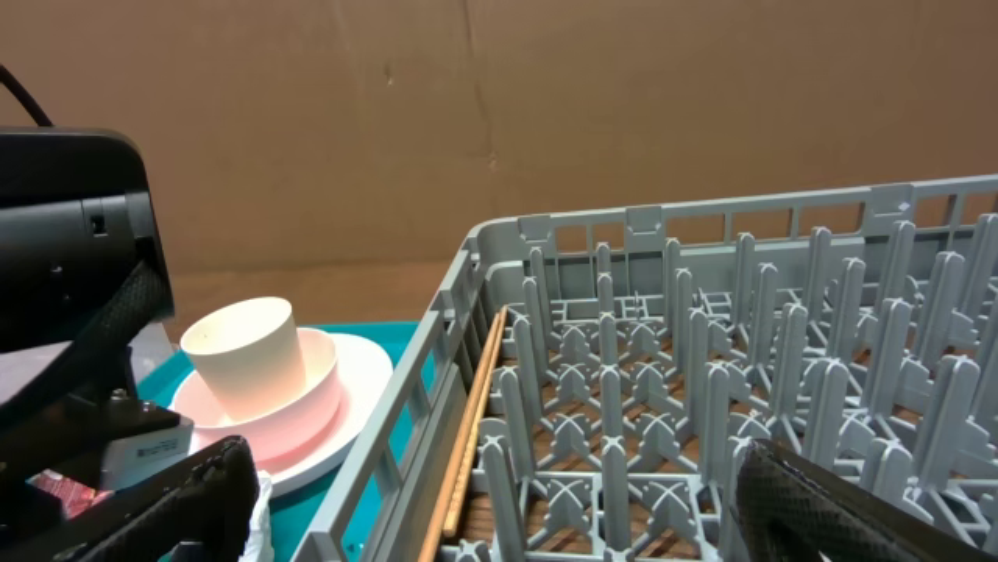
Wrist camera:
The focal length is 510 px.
* **the white cup at (240, 348) side relative to gripper (left/right):** left
* **lateral gap to the pink plate at (317, 458):** 4.7 inches left
* **the small bowl at (278, 430) left/right of gripper:** left
